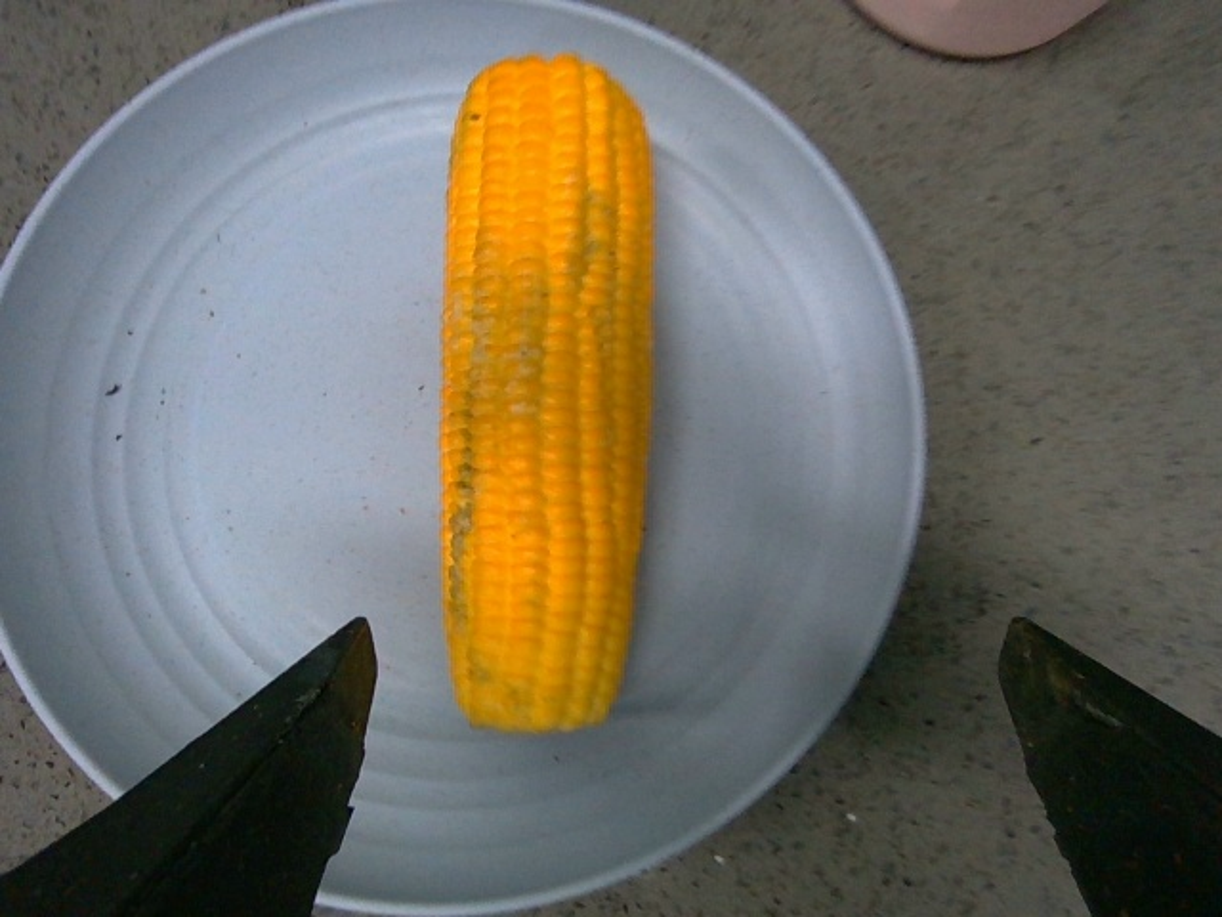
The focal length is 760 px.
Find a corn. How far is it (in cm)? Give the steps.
Pixel: (548, 220)
Edges: (540, 731), (551, 60)
Span in pixels = √((551 - 540)² + (731 - 60)²) = 671 px
Real span ≈ 14.2 cm
Depth = focal length · real span / span in pixels = 760 · 14.2 / 671 = 16.1 cm
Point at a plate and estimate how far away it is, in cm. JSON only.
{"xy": [222, 277], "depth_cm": 19.9}
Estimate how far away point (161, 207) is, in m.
0.190
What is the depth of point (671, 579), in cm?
19.2
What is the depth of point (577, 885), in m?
0.159
